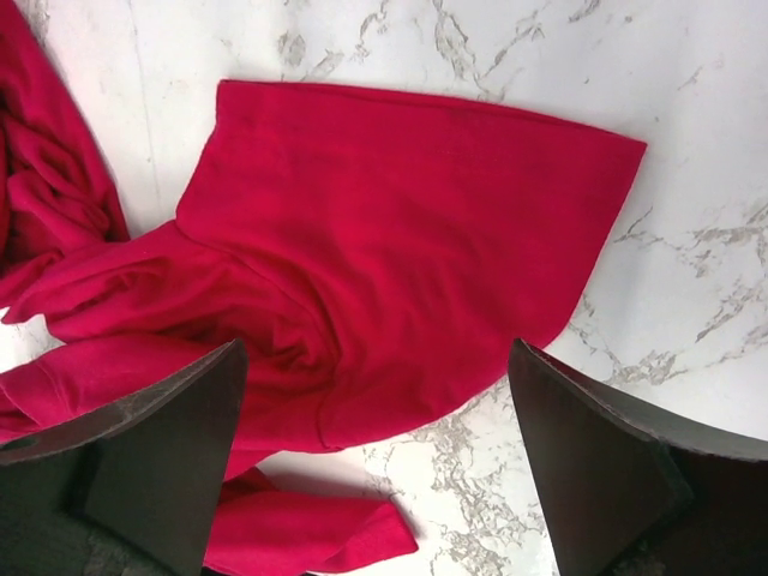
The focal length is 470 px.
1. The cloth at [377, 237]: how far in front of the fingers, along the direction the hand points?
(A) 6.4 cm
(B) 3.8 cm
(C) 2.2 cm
A
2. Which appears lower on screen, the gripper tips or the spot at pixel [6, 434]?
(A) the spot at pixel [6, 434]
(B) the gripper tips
A
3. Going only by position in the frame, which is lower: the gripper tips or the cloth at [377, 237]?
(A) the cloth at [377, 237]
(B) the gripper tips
B
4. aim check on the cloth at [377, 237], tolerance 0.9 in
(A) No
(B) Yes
B
